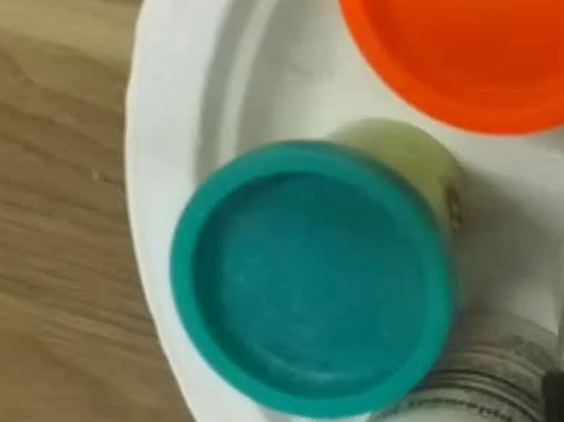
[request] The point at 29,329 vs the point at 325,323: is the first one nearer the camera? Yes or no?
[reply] No
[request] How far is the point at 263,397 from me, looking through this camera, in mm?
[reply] About 198 millimeters
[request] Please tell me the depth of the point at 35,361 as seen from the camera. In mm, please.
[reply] About 287 millimeters
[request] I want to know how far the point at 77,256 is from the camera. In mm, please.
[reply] About 272 millimeters
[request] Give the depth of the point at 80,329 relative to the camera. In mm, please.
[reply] About 278 millimeters
